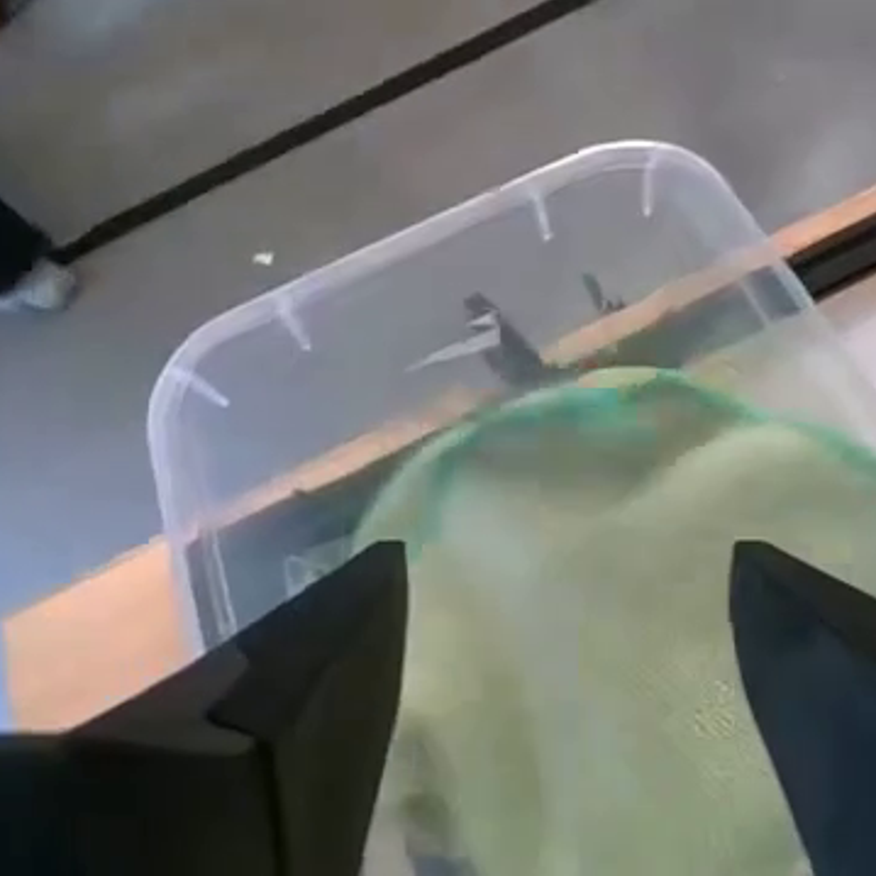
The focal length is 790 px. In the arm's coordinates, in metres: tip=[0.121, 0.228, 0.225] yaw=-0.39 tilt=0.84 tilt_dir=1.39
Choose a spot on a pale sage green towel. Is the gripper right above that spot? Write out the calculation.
Pale sage green towel: pixel (647, 584)
Going straight down, the gripper lands at: (670, 751)
Offset right in the image ≈ 0.004 m
Offset up in the image ≈ 0.023 m
Image right, in the arm's axes = (cos(yaw), sin(yaw)) = (cos(-0.39), sin(-0.39)) = (0.925, -0.380)
Image up, in the arm's axes = (-sin(yaw), cos(yaw)) = (0.380, 0.925)
Move = offset right × image right + offset up × image up = 0.004 × (0.925, -0.380) + 0.023 × (0.380, 0.925) = (0.012, 0.020) m
New position = tip + move = (0.121, 0.228) + (0.012, 0.020) = (0.133, 0.248) m
Distance to move = √(0.012² + 0.020²) = 0.023 m
Lined up (within 0.02 m)? 0.023 ≥ 0.02, so no
